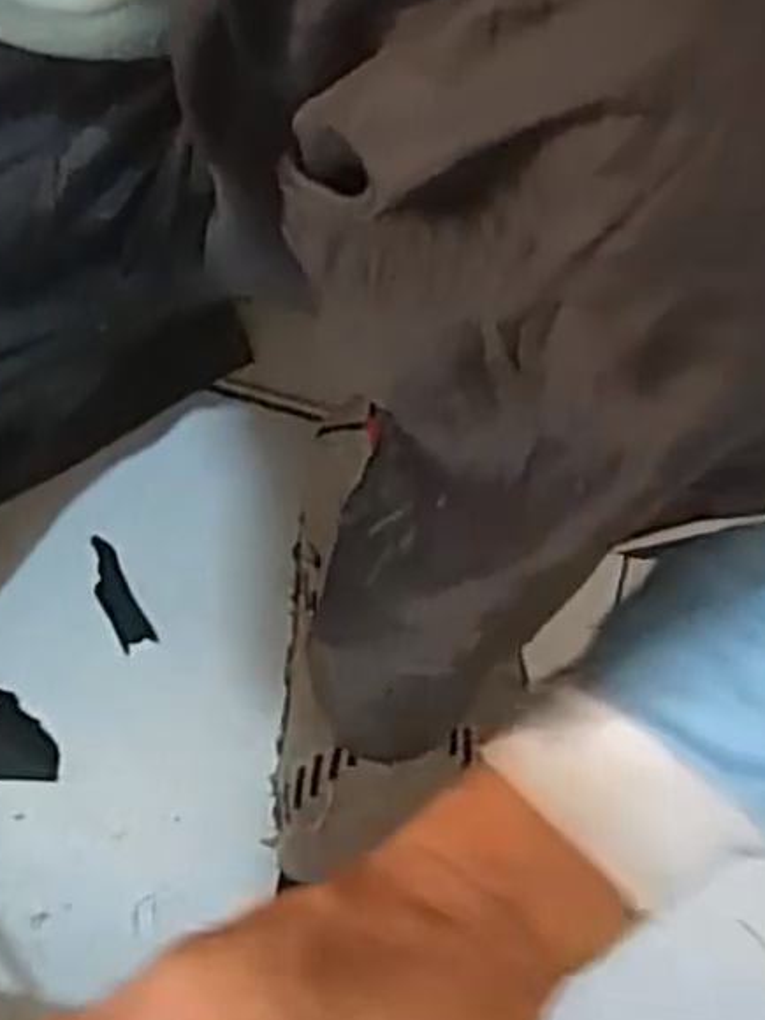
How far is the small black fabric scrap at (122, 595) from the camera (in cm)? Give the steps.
Edge pixels: (91, 537), (145, 645)
Real span: about 5.8 cm
Span in the image = sqrt((145 - 91)^2 + (645 - 537)^2) = 121 px
Focal length: about 1240 px
Depth = focal length * real span / span in the image = 1240 * 5.8 / 121 = 59.4 cm
